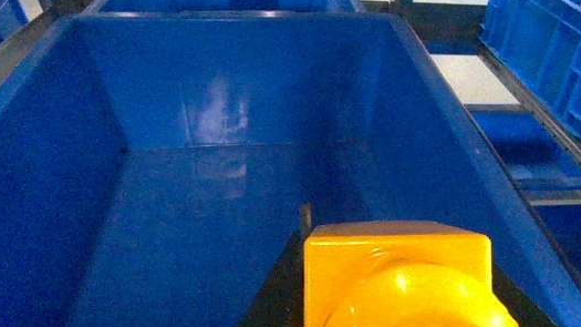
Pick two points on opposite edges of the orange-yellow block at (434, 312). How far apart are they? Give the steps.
Physical size ≈ 3.0 cm
Endpoints: (304, 312), (508, 312)
Apparent size = 508 − 304 = 204 px
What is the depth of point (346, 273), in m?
0.071
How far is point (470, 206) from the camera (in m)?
0.305
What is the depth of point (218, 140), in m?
0.570
